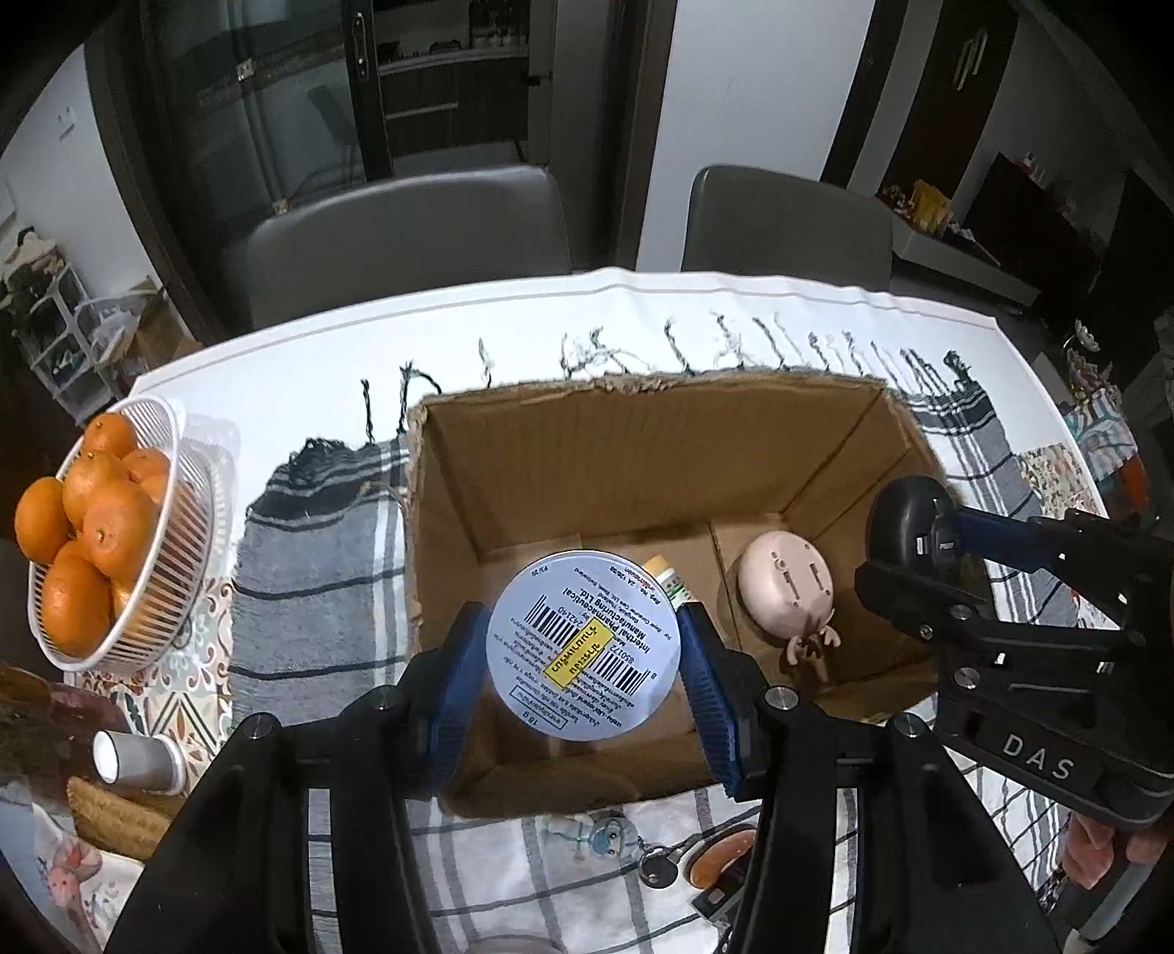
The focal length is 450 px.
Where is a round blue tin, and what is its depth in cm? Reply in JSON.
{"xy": [584, 650], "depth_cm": 10.1}
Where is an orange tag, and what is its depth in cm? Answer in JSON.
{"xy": [705, 859], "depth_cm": 19.8}
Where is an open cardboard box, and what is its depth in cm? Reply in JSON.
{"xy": [822, 434], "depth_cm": 22.3}
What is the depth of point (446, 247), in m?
0.411
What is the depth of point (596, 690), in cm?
10.0
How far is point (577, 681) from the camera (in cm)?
10.0
